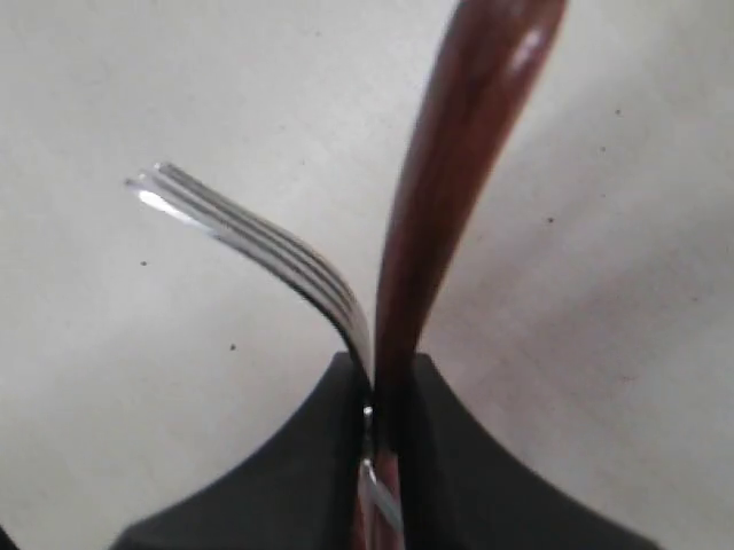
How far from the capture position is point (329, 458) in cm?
7.5

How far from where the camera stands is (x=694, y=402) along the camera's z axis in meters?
0.14

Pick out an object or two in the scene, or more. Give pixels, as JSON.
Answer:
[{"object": "steel fork", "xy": [264, 246]}, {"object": "reddish-brown wooden spoon", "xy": [459, 172]}]

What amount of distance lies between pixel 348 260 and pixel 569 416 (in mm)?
74

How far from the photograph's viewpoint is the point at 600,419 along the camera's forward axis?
5.97 inches

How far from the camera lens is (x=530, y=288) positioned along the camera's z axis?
0.491 feet

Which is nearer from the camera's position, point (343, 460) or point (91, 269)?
point (343, 460)

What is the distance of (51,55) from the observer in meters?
0.17

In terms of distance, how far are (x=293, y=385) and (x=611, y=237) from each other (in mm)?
100

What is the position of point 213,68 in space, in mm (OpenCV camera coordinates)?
(-43, -53, 161)

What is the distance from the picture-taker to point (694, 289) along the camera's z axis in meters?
0.14

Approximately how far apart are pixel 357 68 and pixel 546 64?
0.05m

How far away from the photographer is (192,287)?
176mm

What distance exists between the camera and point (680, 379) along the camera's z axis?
14.4 centimetres

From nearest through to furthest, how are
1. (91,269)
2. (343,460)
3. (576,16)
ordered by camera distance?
(343,460)
(576,16)
(91,269)

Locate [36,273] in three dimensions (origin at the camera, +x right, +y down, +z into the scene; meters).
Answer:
(-0.110, 0.007, 0.191)

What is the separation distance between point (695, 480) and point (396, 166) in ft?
0.37

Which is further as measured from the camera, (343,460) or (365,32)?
(365,32)
